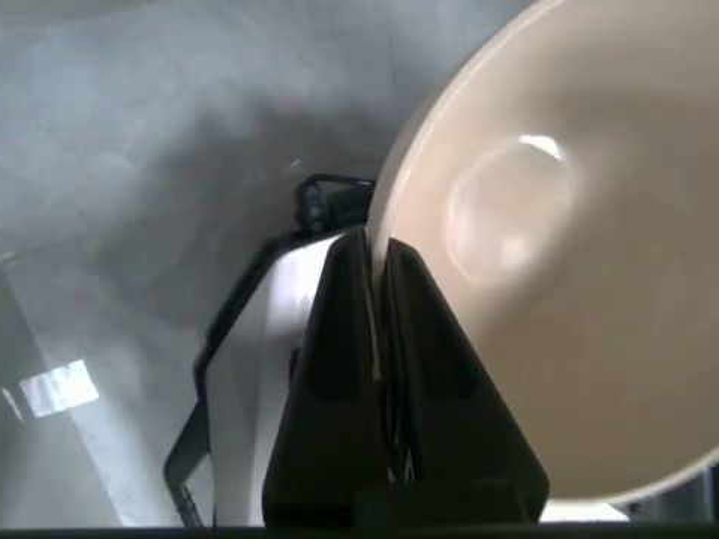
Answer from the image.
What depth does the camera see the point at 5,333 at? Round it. 0.58 metres.
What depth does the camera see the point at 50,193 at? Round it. 0.58 metres.
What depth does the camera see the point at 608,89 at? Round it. 0.16 metres.
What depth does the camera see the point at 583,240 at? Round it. 0.19 metres.
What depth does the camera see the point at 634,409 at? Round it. 0.17 metres.
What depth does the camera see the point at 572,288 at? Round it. 0.19 metres.
